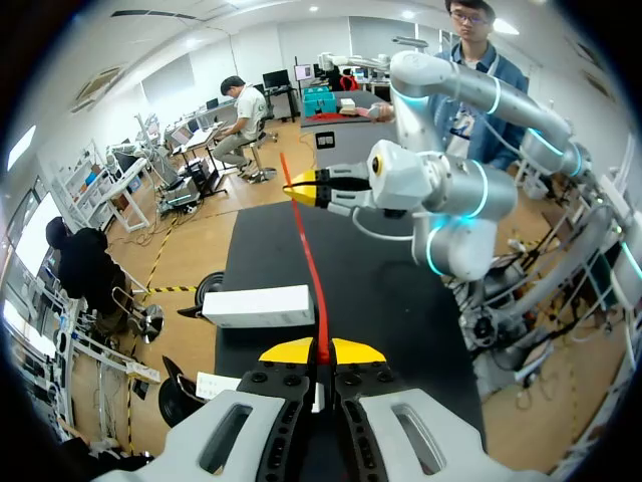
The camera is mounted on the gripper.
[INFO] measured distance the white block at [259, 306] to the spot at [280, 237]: 13.1 inches
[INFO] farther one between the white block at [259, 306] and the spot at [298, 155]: the spot at [298, 155]
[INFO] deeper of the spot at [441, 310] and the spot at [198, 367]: the spot at [198, 367]
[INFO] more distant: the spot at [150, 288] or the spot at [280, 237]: the spot at [150, 288]
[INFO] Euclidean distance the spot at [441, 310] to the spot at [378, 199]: 17.2 inches
